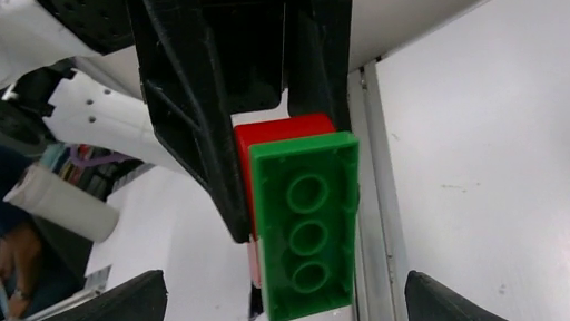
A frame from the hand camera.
What's the lateral misalignment of the end green brick relative to the jaws in cm? Answer in JSON. Count right as positive. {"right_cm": 0.7}
How far in front of the tool tip does the end green brick sit along the gripper's pointing direction, ignoring sideways offset in cm? Answer in JSON. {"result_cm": 0.8}
